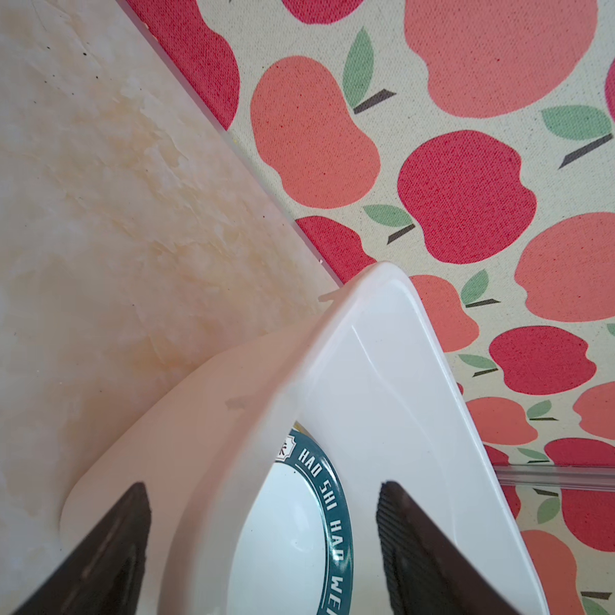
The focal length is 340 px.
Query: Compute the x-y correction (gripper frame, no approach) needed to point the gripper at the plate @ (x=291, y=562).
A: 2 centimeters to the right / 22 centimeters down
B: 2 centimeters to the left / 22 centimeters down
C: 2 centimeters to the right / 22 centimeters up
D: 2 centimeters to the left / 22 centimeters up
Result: A
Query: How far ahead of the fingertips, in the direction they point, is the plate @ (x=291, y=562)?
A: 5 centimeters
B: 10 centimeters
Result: B
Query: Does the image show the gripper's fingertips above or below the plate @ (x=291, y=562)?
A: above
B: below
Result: A
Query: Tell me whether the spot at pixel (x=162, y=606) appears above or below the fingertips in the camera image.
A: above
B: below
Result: B
